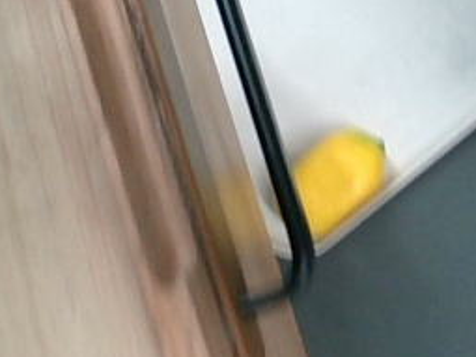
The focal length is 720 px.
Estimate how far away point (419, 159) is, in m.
0.49
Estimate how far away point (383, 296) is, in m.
0.50
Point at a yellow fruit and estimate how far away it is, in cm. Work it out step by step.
Location: (338, 172)
Edge pixels: (314, 148), (361, 204)
Span in pixels = √((361 - 314)² + (204 - 148)²) = 73 px
Real span ≈ 4.7 cm
Depth = focal length · real span / span in pixels = 720 · 4.7 / 73 = 46.4 cm
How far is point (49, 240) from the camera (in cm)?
32.2
